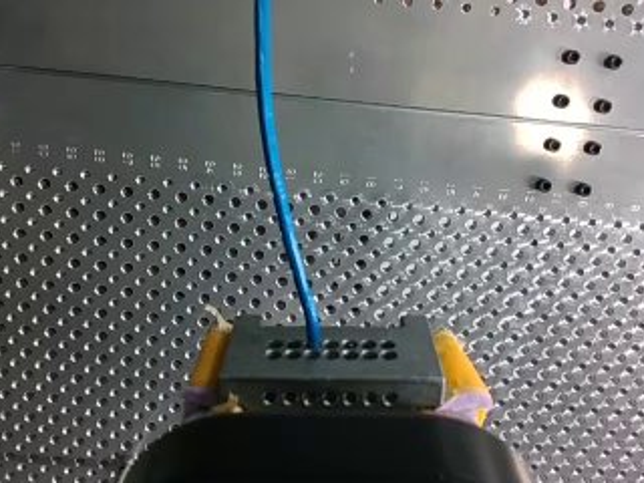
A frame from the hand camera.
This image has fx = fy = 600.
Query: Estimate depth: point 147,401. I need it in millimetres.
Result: 502 mm
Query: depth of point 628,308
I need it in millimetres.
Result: 480 mm
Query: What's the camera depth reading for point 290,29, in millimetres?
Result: 420 mm
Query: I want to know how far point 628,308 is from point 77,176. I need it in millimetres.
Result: 436 mm
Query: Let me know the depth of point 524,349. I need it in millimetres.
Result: 493 mm
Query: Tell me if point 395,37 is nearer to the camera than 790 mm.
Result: yep
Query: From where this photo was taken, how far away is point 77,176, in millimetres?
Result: 448 mm
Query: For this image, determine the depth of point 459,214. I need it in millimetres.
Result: 458 mm
